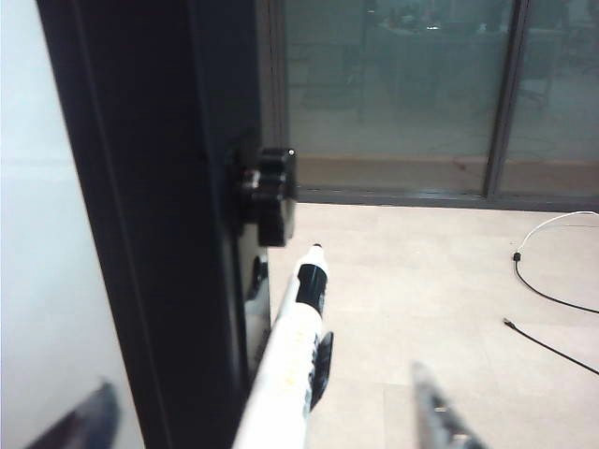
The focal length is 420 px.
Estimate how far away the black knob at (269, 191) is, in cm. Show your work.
Physical span ≈ 2.2 cm
Opposite edges: (269, 148), (269, 245)
Span in pixels = 245 - 148 = 97 px
Depth = focal length * physical span / span in pixels = 420 * 2.2 / 97 = 9.5 cm
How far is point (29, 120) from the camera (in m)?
0.092
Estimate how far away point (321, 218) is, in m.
2.159
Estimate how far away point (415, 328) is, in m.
1.393
